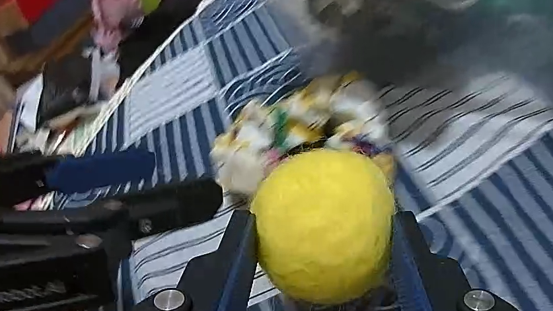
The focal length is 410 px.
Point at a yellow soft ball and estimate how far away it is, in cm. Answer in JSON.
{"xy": [322, 210], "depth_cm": 10.8}
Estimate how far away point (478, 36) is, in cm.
15.6
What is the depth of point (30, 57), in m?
0.928
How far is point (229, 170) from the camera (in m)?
0.179
